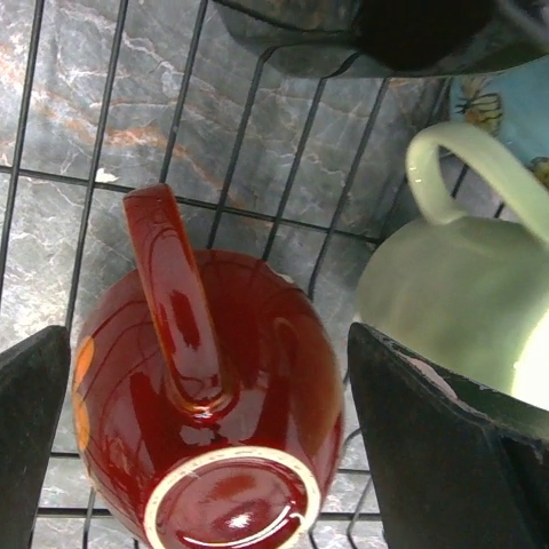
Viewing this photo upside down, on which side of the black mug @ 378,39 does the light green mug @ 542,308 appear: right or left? left
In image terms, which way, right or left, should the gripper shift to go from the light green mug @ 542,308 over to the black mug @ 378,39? left
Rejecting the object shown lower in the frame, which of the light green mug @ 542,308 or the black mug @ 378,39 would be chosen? the black mug
